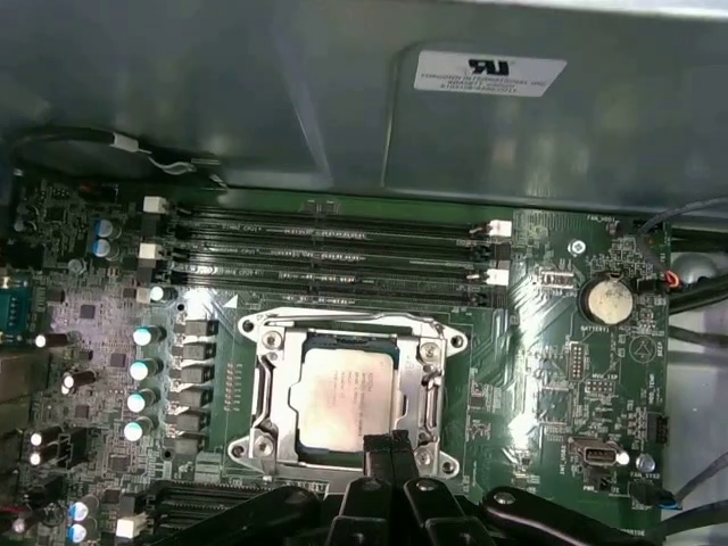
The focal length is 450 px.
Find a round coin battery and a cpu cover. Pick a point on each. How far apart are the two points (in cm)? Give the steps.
Round coin battery: pixel (605, 300), depth ~ 19.8 cm
Cpu cover: pixel (264, 388), depth ~ 19.8 cm
Offset in the image plane ~ 15.5 cm
Depth offset = 19.8 - 19.8 = 0.0 cm
Straight-line distance = sqrt(offset in the image plane**2 + depth offset**2) = sqrt(15.5**2 + 0.0**2) = 15.5 cm
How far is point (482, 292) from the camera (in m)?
0.199
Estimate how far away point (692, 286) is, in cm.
21.4
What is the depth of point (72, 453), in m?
0.191
